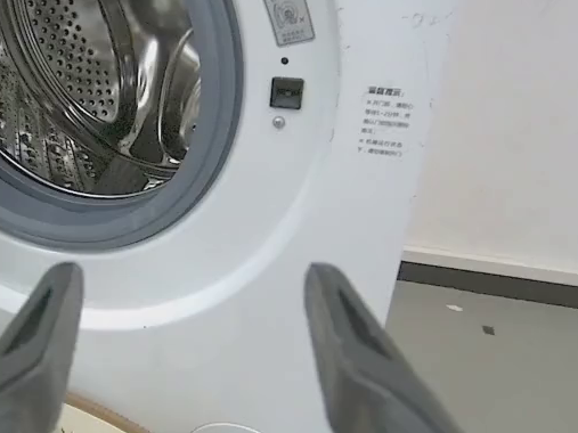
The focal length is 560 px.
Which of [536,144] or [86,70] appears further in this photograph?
[536,144]

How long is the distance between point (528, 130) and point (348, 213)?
0.587 metres

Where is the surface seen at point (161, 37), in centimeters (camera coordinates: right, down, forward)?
(-18.0, -25.3, 78.3)

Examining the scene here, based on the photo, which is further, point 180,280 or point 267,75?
point 180,280

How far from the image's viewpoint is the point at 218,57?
15.83 inches

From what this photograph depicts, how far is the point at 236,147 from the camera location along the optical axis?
17.29 inches

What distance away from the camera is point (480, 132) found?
36.44 inches

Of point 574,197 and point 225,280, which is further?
point 574,197

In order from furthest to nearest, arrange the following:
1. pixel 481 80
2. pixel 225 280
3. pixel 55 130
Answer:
pixel 481 80 → pixel 55 130 → pixel 225 280

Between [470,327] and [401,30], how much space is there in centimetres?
73.0

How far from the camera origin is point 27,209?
0.517 m

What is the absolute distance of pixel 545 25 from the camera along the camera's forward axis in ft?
2.766

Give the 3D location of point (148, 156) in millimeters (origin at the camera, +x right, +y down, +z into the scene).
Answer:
(-221, -96, 870)

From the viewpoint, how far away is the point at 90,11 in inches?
29.95

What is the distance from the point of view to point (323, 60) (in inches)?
15.66

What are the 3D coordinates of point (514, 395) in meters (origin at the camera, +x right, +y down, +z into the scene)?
(0.321, 0.260, 0.863)

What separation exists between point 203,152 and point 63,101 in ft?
1.482

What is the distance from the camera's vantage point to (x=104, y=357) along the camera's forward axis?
544 mm

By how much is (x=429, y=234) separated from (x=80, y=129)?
0.606 m

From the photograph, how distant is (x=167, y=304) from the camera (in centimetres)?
51.7

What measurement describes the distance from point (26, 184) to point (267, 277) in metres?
0.280

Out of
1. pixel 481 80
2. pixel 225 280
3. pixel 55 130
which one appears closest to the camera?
pixel 225 280

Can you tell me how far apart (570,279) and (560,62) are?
36.9 centimetres
